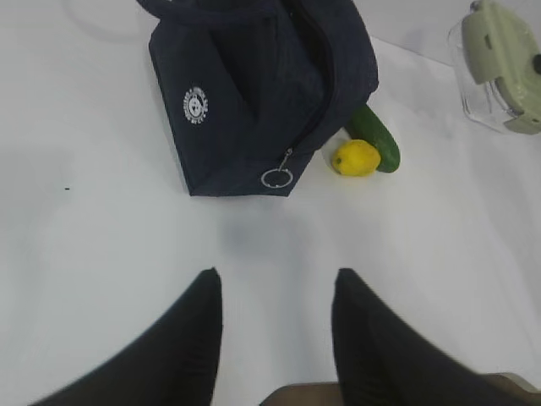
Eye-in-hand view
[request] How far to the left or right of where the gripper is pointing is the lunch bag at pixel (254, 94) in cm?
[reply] 1.7 cm left
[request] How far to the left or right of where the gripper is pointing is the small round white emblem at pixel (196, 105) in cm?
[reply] 7.5 cm left
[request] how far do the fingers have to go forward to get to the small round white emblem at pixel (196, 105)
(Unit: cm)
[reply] ~30.0 cm
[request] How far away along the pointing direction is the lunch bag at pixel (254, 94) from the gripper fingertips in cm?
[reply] ~23.8 cm
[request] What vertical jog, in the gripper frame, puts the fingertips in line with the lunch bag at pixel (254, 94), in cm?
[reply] 2.7 cm up
